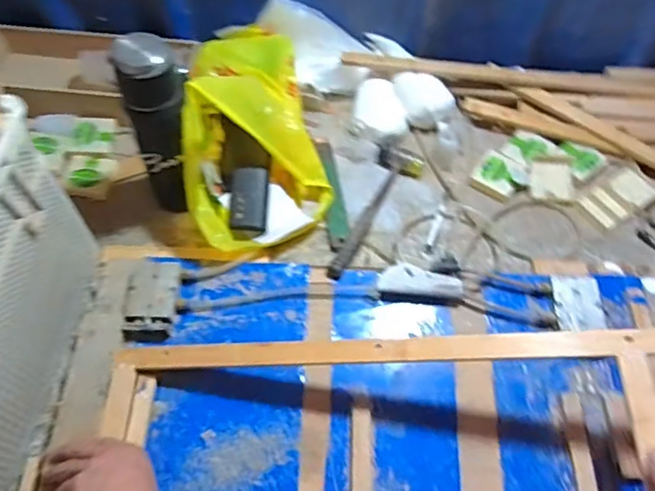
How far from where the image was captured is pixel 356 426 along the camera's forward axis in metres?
0.686

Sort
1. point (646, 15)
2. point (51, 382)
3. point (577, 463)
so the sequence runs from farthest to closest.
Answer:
1. point (646, 15)
2. point (51, 382)
3. point (577, 463)

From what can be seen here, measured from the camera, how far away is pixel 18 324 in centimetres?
62.6

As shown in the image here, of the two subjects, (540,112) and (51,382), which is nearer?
(51,382)

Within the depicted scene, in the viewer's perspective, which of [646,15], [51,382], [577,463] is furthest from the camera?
[646,15]

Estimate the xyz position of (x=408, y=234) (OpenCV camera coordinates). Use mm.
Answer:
(130, -17, 877)

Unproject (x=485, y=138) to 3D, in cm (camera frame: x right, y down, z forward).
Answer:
(28.1, -19.1, 97.3)

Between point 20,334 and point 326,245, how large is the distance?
0.428 metres

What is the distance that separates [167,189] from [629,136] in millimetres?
779

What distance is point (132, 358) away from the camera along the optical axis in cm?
71.4

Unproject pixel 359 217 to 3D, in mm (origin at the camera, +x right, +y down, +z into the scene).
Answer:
(51, -45, 861)

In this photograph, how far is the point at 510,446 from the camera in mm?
689

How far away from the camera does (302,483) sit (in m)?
0.661

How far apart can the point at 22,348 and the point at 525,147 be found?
81.2 cm

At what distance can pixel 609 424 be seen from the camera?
69.2cm

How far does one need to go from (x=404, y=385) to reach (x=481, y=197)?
0.349 metres

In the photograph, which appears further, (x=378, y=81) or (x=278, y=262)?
(x=378, y=81)

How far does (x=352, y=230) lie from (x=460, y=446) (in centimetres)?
34.9

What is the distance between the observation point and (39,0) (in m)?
0.968

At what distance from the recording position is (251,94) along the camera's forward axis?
0.798m

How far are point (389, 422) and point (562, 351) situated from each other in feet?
0.756

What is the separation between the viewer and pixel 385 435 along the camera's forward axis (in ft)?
2.253

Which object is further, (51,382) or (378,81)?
(378,81)
